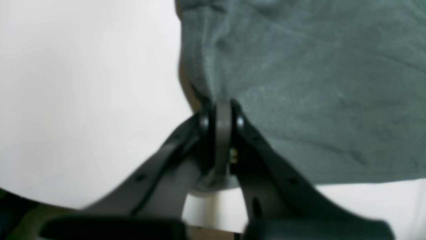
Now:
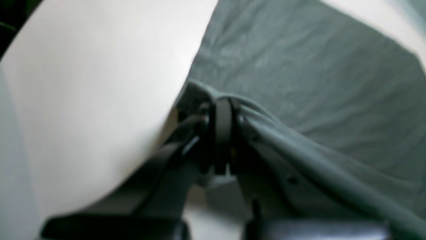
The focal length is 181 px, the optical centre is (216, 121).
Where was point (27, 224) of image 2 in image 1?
out of view
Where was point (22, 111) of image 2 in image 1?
out of view
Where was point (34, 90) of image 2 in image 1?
out of view
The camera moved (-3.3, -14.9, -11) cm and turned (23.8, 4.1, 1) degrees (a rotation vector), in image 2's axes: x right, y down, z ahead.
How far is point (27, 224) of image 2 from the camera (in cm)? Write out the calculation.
Same point in image 1: out of view, so can't triangulate
Depth by eye ≈ 17.9 cm
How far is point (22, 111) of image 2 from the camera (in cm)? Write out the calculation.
Same point in image 1: out of view, so can't triangulate
Depth by eye ≈ 20.6 cm
